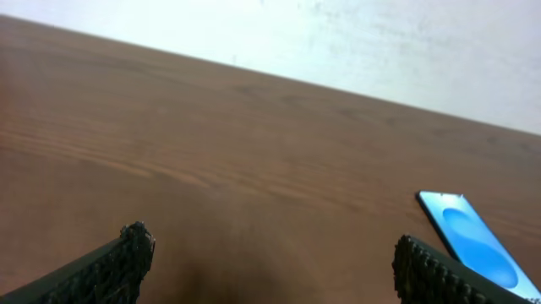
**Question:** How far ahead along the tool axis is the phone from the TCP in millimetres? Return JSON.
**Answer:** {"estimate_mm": 162}

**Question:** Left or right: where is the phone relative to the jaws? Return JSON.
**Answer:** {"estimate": "right"}

